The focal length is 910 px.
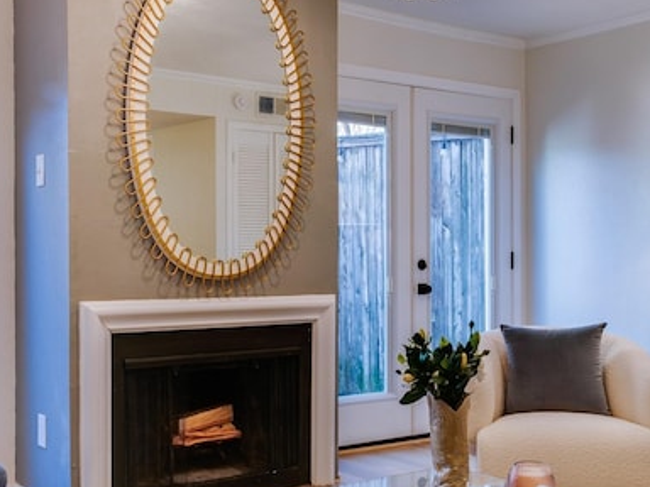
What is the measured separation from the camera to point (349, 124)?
5033mm

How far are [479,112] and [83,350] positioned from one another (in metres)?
3.09

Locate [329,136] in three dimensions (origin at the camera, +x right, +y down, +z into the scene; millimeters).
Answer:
(19, -489, 4137)

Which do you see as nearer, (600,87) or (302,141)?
(302,141)

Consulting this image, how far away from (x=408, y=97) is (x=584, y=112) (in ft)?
3.52

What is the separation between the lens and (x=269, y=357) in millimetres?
3937

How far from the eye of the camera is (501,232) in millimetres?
5660

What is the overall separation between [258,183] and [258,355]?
29.3 inches

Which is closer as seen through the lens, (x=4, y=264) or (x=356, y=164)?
(x=4, y=264)

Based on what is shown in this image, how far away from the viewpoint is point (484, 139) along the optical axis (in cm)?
564

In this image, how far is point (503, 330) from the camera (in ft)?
12.4

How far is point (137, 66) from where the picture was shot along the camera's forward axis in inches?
140

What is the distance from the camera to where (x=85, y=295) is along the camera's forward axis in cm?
343

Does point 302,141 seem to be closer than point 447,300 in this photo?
Yes

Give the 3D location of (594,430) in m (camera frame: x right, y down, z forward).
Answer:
(1.00, 0.69, 3.33)

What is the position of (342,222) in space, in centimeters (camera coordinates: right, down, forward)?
(10, -12, 501)

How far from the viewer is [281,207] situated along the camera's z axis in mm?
3958

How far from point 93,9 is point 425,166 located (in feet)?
7.81

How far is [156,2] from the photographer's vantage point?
3600 millimetres

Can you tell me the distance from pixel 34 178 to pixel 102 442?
1095mm

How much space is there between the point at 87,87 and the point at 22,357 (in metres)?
1.18
